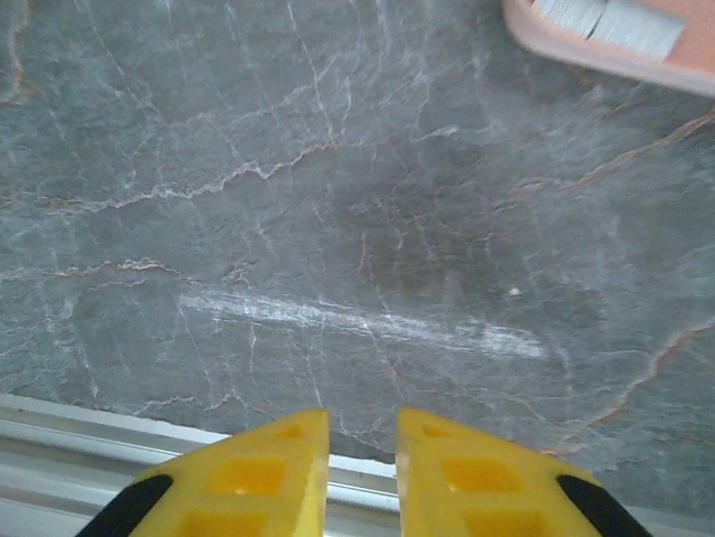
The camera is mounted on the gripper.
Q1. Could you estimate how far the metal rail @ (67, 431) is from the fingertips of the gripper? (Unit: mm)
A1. approximately 164 mm

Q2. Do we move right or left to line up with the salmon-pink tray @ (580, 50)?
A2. right

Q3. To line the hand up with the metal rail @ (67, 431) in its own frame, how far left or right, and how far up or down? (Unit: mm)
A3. 129 mm left and 75 mm down

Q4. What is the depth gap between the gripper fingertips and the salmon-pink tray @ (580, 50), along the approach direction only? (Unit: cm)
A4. approximately 6.9 cm

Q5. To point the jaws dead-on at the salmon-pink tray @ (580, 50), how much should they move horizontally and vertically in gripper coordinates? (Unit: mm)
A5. 62 mm right and 73 mm up

